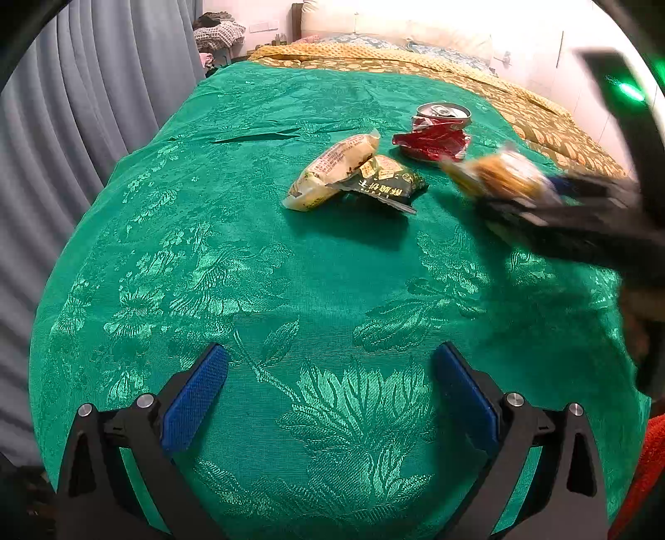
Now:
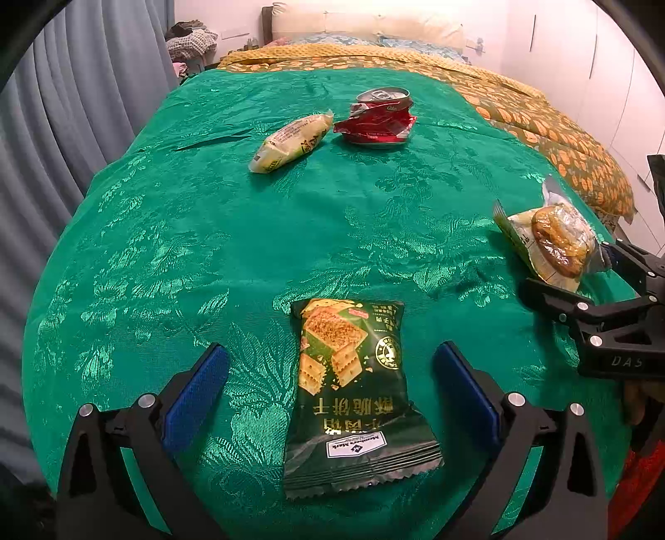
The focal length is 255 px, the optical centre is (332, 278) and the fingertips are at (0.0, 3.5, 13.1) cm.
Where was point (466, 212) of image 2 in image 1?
[523, 246]
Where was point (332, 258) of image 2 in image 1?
[409, 288]
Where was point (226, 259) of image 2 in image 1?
[290, 279]
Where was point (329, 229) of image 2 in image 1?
[402, 255]
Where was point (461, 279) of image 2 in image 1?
[525, 316]
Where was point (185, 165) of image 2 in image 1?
[226, 160]
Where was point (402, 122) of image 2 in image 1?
[459, 141]
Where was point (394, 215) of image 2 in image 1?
[463, 244]
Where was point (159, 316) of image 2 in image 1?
[210, 342]
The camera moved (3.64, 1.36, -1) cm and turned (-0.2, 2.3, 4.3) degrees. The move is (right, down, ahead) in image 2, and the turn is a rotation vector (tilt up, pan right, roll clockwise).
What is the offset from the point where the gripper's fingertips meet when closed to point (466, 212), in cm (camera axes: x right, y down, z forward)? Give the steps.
Match in image 1: (523, 246)
Lens distortion: too large to triangulate
Estimated depth ≈ 17.0 cm
Right of the camera ≈ 10.3 cm
Down from the camera ≈ -5.0 cm
Offset = (right, down, depth) − fingertips = (10.3, -5.0, 17.0) − (0.0, 3.5, 13.1) = (10.3, -8.5, 3.9) cm
If I closed now, would that point be between the fingertips? no
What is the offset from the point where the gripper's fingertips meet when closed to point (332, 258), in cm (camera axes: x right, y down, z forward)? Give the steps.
Match in image 1: (409, 288)
Lens distortion: small
Corrected for the turn = (409, 288) rotated by (0.2, -2.3, -4.3) degrees = (398, 282)
Disparity in x = 398 − 332 = 66 px
Pixels from centre = 398 − 332 = 66 px
Depth = (focal length × move right − pixels from centre × move ahead) / disparity = (255 × 3.64 − 66 × (-1)) / 66 = (928.2 − (-66)) / 66 = 994.2 / 66 = 15.1 cm
Right of the camera = (x − centre x) × depth / focal length = (332 − 332) × 15.1 / 255 = 0.0 cm
Down from the camera = (y − centre y) × depth / focal length = (258 − 278) × 15.1 / 255 = -1.2 cm
Offset = (right, down, depth) − fingertips = (0.0, -1.2, 15.1) − (0.0, 3.5, 13.1) = (0.0, -4.7, 2.0) cm
If I closed now, would that point be between the fingertips? no
